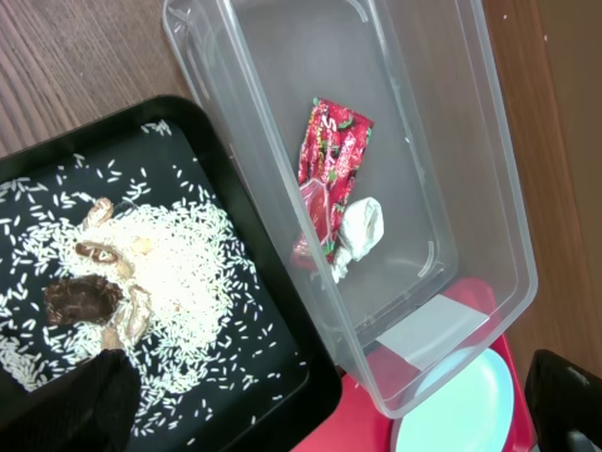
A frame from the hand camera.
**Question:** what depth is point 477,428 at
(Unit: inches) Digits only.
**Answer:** 18.5

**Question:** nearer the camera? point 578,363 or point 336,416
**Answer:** point 336,416

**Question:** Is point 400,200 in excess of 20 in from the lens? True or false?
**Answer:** false

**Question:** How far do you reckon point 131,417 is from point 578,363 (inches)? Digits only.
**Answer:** 26.7

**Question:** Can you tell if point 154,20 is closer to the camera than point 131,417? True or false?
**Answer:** false

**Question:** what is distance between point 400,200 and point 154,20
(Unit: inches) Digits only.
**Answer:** 9.8

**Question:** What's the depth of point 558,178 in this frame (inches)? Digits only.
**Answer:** 19.9

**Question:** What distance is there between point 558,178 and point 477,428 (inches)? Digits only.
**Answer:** 13.1

